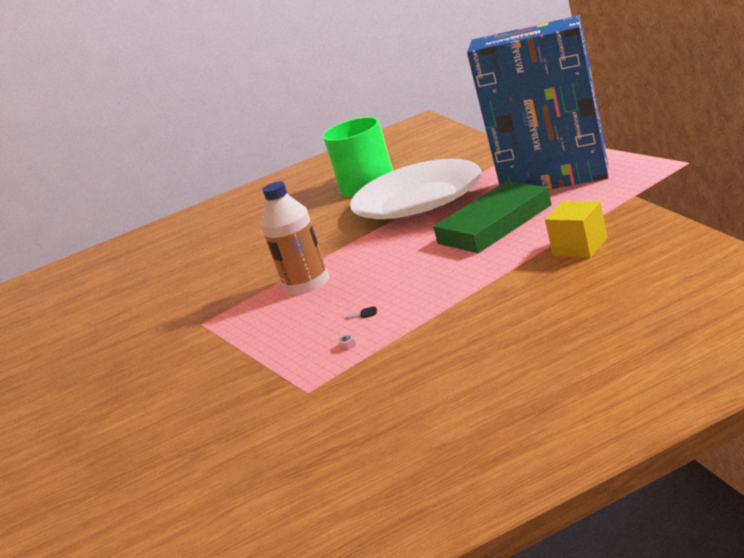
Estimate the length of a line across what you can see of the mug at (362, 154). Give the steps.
Physical span: about 8.8 cm
Edge pixels: (332, 164), (385, 147)
Apparent span = sqrt((385 - 332)^2 + (164 - 147)^2) = 56 px
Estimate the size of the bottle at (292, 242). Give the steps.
Physical span: about 15.2 cm
Edge pixels: (272, 183), (309, 291)
Apparent span = sqrt((309 - 272)^2 + (291 - 183)^2) = 114 px
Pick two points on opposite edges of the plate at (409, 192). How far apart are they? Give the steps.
Physical span: about 19.8 cm
Edge pixels: (352, 209), (481, 172)
Apparent span = sqrt((481 - 352)^2 + (209 - 172)^2) = 134 px
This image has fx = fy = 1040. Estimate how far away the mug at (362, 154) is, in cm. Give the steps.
Depth = focal length * physical span / apparent span = 1040 * 8.8 / 56 = 163.4 cm
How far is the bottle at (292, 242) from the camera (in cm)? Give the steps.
Depth = focal length * physical span / apparent span = 1040 * 15.2 / 114 = 138.7 cm
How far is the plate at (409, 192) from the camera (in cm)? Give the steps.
Depth = focal length * physical span / apparent span = 1040 * 19.8 / 134 = 153.7 cm
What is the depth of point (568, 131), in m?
1.42
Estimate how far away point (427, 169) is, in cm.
162.1
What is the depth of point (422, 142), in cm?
179.0
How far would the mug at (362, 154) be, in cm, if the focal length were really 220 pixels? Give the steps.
Depth = focal length * physical span / apparent span = 220 * 8.8 / 56 = 34.6 cm
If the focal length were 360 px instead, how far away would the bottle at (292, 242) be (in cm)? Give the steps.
Depth = focal length * physical span / apparent span = 360 * 15.2 / 114 = 48.0 cm
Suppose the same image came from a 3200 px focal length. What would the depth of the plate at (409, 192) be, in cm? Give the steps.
Depth = focal length * physical span / apparent span = 3200 * 19.8 / 134 = 472.8 cm
